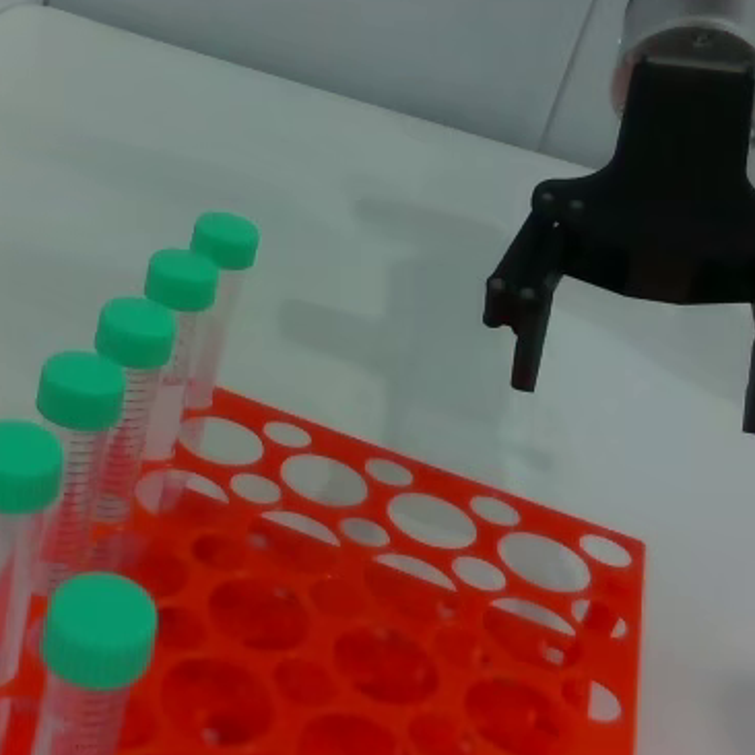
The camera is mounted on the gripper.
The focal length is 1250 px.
[request] Compared to 39 mm, is the round green cap at (97,642) wider? (Y/N)
[reply] N
[request] What's the distance to the round green cap at (97,642) from the camera position?
[reply] Approximately 230 mm.
